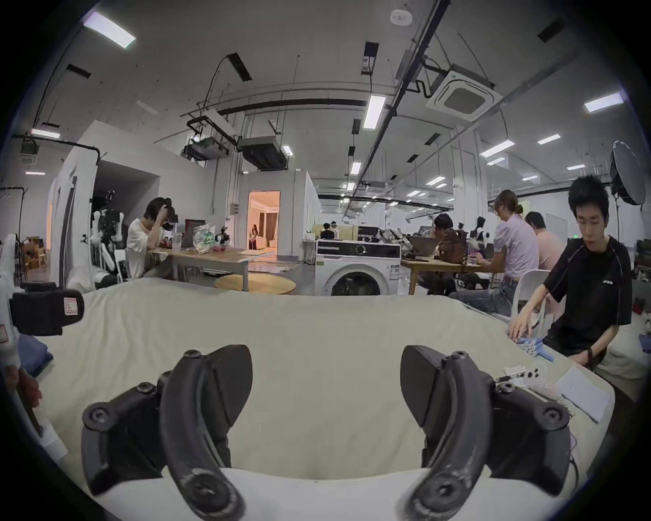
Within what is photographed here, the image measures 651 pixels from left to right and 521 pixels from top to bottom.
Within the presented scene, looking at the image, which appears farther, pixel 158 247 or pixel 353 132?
pixel 353 132

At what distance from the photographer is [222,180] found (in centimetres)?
528.5

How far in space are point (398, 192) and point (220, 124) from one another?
23.252 feet

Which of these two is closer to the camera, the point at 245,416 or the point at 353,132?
the point at 245,416

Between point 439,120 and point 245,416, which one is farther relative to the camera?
point 439,120

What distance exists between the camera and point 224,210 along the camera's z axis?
5.412 m

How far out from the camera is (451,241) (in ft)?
4.081

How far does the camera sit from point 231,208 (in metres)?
5.670

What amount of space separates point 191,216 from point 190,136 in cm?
242.0

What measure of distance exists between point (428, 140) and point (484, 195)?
318.0 cm

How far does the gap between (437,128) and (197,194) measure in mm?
8414

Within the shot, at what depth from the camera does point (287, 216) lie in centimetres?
611.4

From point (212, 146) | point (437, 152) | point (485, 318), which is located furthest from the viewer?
point (437, 152)

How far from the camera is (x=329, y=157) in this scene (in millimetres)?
7352

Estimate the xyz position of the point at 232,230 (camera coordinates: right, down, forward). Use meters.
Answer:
(-3.051, -1.010, 5.848)

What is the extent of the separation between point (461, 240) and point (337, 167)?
289.67 inches

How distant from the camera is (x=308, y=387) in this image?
0.326 m

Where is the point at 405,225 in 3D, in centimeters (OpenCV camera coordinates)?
(330.3, -144.4, 743.2)

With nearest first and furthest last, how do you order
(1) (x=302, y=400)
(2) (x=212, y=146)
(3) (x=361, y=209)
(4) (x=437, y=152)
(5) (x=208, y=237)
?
(1) (x=302, y=400) → (5) (x=208, y=237) → (2) (x=212, y=146) → (4) (x=437, y=152) → (3) (x=361, y=209)

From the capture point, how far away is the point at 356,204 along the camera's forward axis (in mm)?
7644

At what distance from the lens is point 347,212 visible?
24.834 feet

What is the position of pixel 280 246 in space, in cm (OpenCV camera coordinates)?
(-146.0, -47.3, 621.3)

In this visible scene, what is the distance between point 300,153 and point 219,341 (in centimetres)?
831.4
